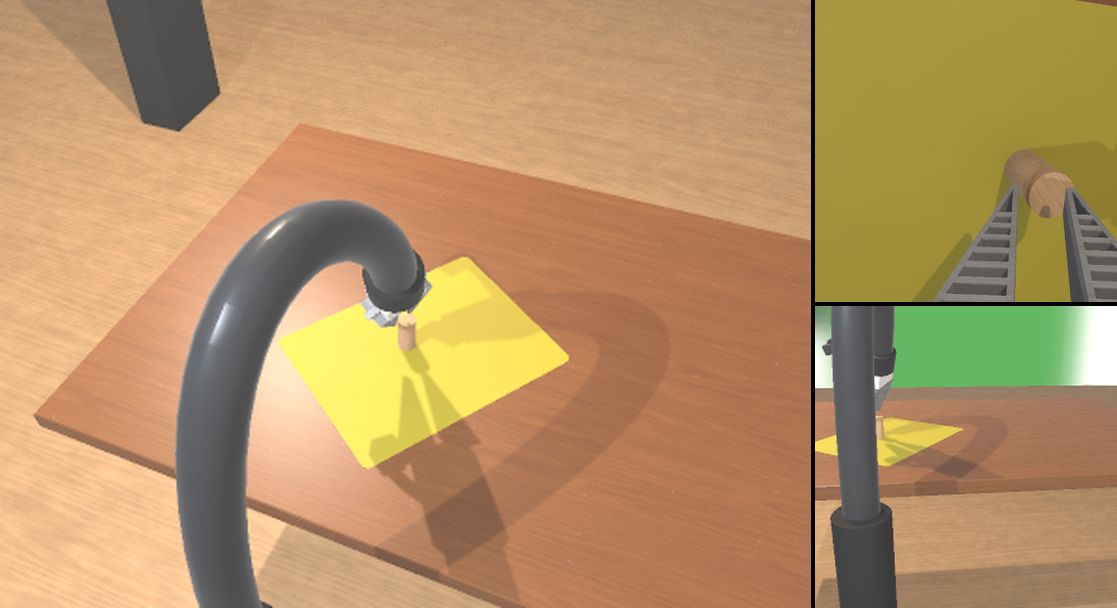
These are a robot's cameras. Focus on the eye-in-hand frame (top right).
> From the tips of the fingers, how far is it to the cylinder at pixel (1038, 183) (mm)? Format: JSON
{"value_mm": 14}
